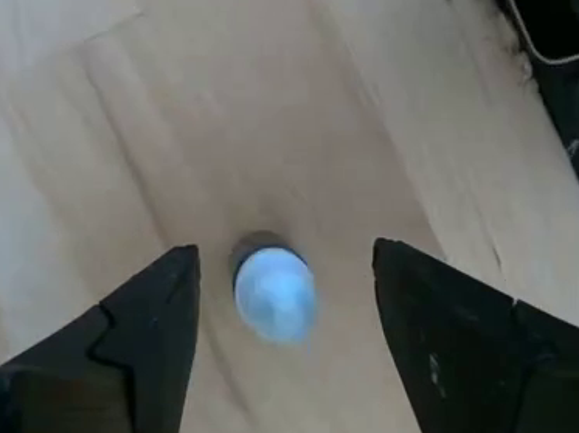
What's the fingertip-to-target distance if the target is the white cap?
0.5 inches
